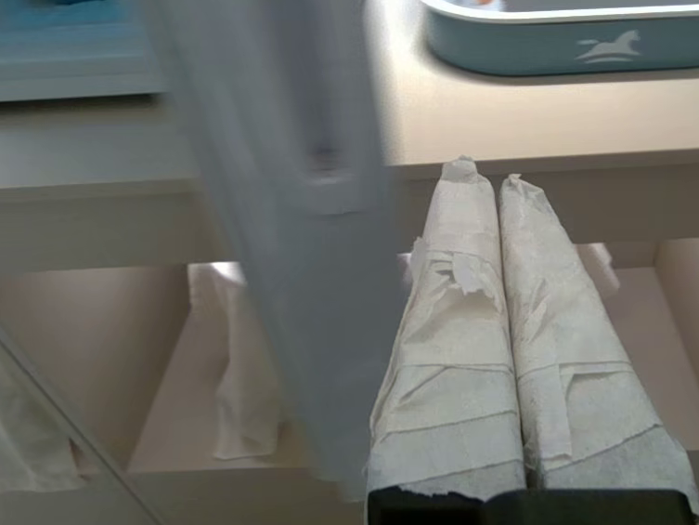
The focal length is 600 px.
The point at pixel (588, 13) or pixel (645, 244): which one is farther away from the camera? Answer: pixel (645, 244)
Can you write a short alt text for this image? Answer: Taped gripper fingers facing open storage compartments
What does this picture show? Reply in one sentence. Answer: Two gripper fingers wrapped in pale tape point towards a light-coloured unit with open compartments holding white cloth, with a blue-grey tray on top and a blurry grey object in front.
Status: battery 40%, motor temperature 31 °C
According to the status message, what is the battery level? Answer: 40%
Let me check the distance from pixel (45, 402) to the point at pixel (588, 13). Use cm. Answer: 74 centimetres
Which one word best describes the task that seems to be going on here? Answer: Tidying
